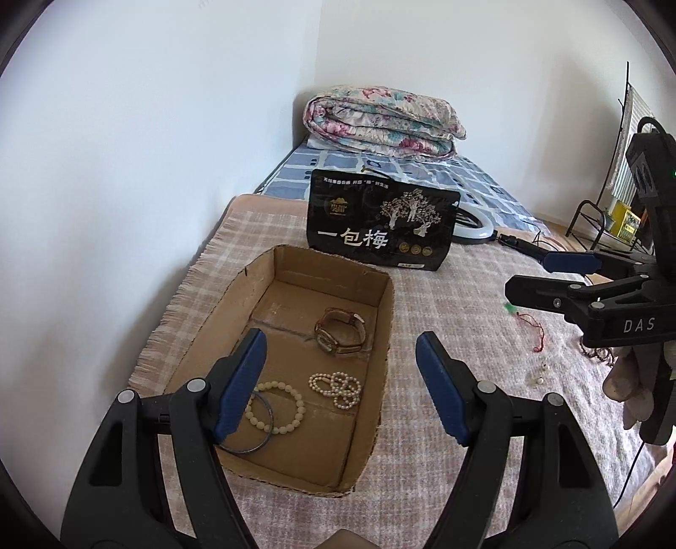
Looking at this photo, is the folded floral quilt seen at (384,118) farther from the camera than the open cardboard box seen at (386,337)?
yes
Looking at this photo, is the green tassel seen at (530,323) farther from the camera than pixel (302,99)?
no
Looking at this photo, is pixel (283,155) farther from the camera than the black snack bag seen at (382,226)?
yes
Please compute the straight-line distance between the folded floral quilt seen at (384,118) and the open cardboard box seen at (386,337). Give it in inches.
41.5
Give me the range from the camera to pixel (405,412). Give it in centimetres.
24.2
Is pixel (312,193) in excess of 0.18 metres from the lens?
yes
